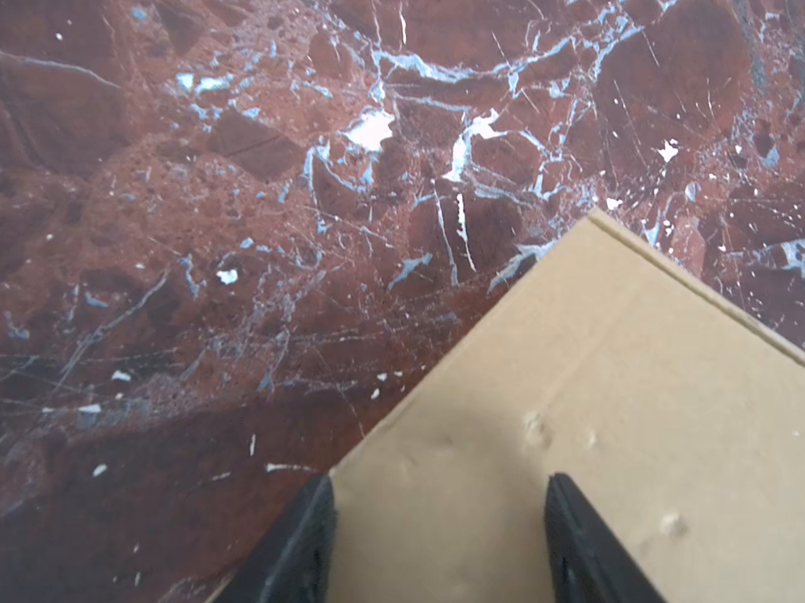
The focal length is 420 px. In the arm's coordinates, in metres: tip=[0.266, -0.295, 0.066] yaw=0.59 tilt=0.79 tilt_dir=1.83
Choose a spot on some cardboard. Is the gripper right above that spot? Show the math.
Cardboard: pixel (797, 518)
Where the gripper would land: (440, 497)
Error right in the image ≈ 0.098 m
Error up in the image ≈ -0.009 m
Image right, in the arm's axes = (cos(yaw), sin(yaw)) = (cos(0.59), sin(0.59)) = (0.831, 0.556)
Image up, in the arm's axes = (-sin(yaw), cos(yaw)) = (-0.556, 0.831)
Move = error right × image right + error up × image up = 0.098 × (0.831, 0.556) + (-0.009) × (-0.556, 0.831) = (0.086, 0.047) m
Goal = tip + move = (0.266, -0.295) + (0.086, 0.047) = (0.352, -0.248) m
Distance to move = √(0.086² + 0.047²) = 0.098 m
Lined up (within 0.02 m)? 0.098 ≥ 0.02, so no
